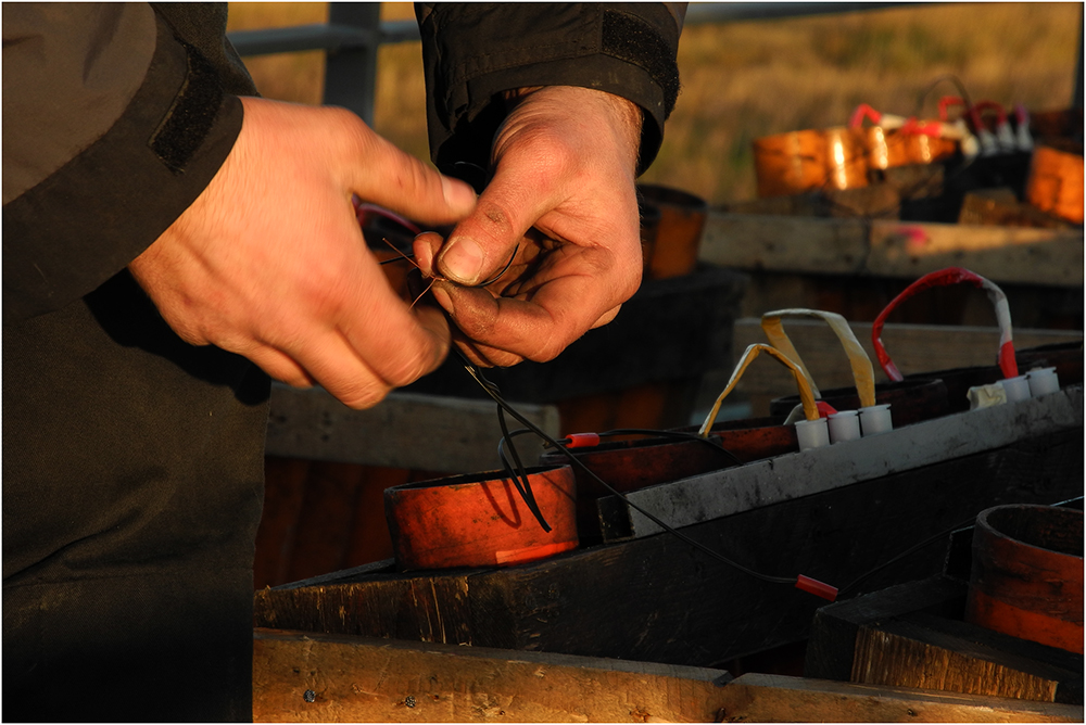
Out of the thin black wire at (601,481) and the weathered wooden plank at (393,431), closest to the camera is the thin black wire.
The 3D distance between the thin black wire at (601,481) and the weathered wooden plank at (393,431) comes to 49.4 cm.
